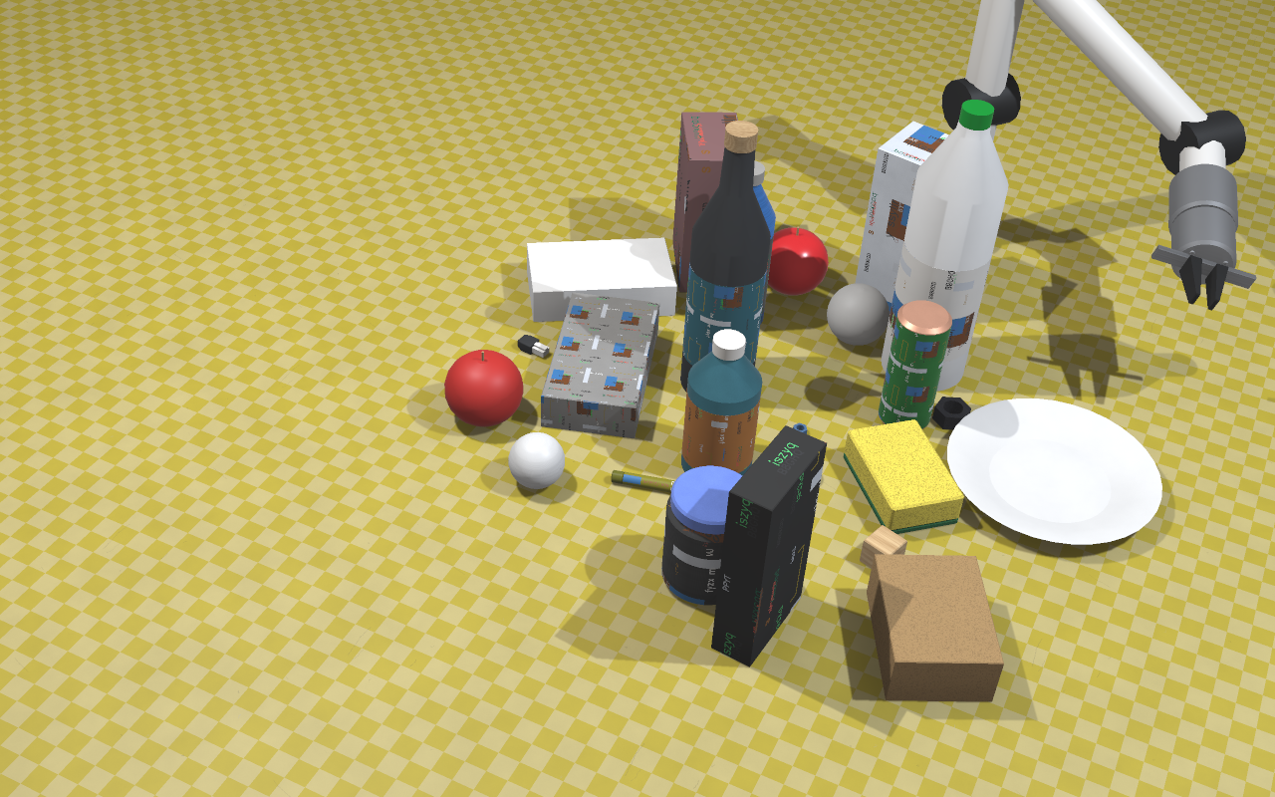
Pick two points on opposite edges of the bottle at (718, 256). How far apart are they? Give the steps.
Real span ≈ 7.3 cm
Edge pixels: (691, 254), (767, 260)
Apparent span = √((767 - 691)² + (260 - 254)²) = 76 px
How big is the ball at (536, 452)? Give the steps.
Real span ≈ 5.2 cm
Edge pixels: (536, 432), (536, 488)
Apparent span = 488 - 432 = 56 px
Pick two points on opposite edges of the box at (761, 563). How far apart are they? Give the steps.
Real span ≈ 21.1 cm
Edge pixels: (744, 664), (785, 425)
Apparent span = √((785 - 744)² + (664 - 425)²) = 242 px
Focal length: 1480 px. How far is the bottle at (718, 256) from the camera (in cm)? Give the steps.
Depth = focal length × real span / apparent span = 1480 × 7.3 / 76 = 142.2 cm
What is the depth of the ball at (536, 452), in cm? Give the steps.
Depth = focal length × real span / apparent span = 1480 × 5.2 / 56 = 137.4 cm
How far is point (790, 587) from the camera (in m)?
1.28
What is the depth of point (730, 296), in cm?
143.0
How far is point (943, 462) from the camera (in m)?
1.47
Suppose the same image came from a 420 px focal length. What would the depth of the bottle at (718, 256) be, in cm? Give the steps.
Depth = focal length × real span / apparent span = 420 × 7.3 / 76 = 40.3 cm
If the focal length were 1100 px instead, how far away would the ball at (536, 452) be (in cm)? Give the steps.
Depth = focal length × real span / apparent span = 1100 × 5.2 / 56 = 102.1 cm
